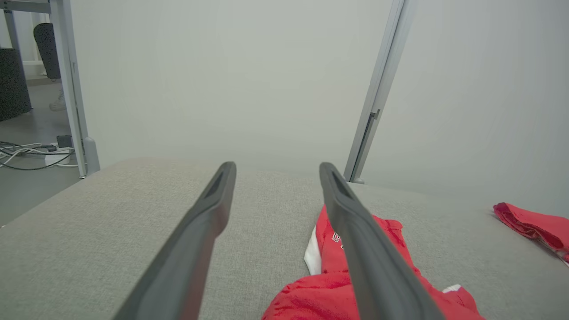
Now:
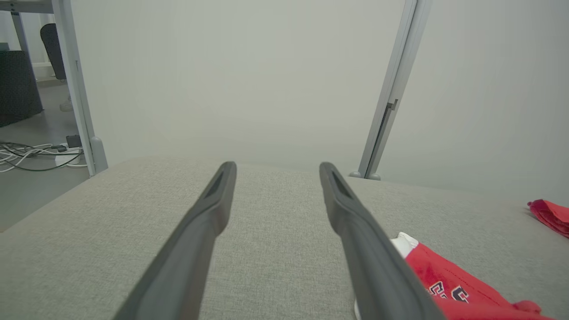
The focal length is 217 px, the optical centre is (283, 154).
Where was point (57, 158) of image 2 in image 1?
[46, 157]
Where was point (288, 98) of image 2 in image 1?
[278, 105]
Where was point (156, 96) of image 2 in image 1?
[152, 99]
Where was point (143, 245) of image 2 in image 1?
[143, 235]
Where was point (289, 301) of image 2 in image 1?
[273, 282]
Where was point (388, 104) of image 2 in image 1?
[371, 113]
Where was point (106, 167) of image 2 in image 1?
[98, 167]
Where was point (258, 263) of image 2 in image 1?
[247, 251]
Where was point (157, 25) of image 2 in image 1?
[155, 32]
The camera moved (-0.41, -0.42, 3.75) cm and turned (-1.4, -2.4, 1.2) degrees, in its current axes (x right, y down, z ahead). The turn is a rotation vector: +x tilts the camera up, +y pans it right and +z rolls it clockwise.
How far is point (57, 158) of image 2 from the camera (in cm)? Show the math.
In image 1: (46, 157)
Lens distortion: too large to triangulate
Depth ≈ 105.1 cm
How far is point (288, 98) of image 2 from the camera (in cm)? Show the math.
In image 1: (278, 105)
Lens distortion: small
Without the rotation = (278, 105) rotated by (1.4, 2.4, -1.2) degrees = (286, 99)
Disparity in x = 286 - 288 = -2 px, too small to triangulate
Depth ≈ 67.5 cm
